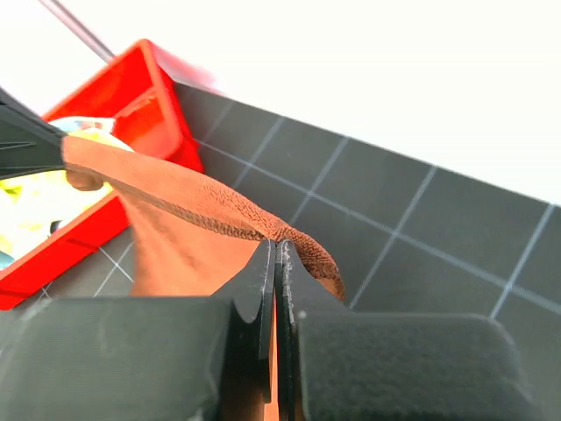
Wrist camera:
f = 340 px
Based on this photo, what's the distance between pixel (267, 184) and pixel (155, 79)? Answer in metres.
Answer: 0.237 metres
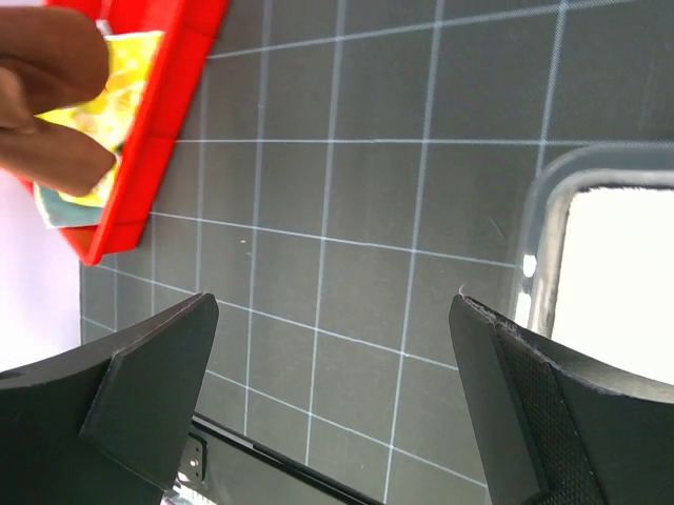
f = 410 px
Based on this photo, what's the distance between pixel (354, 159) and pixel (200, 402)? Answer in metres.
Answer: 0.427 metres
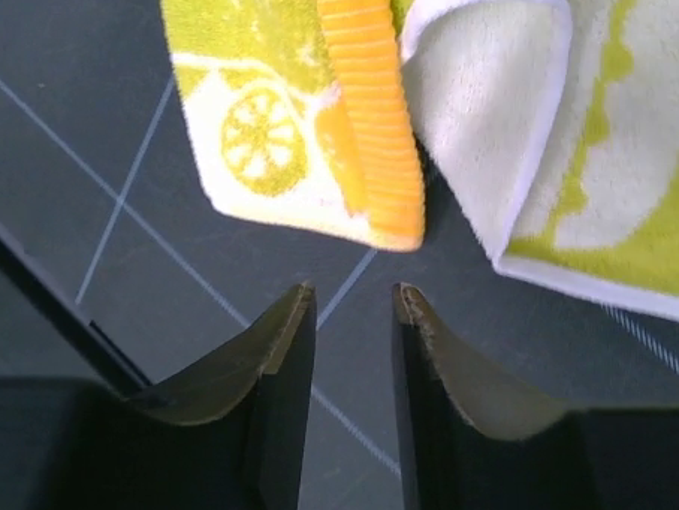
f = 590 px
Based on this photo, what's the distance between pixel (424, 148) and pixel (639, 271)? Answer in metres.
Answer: 0.074 metres
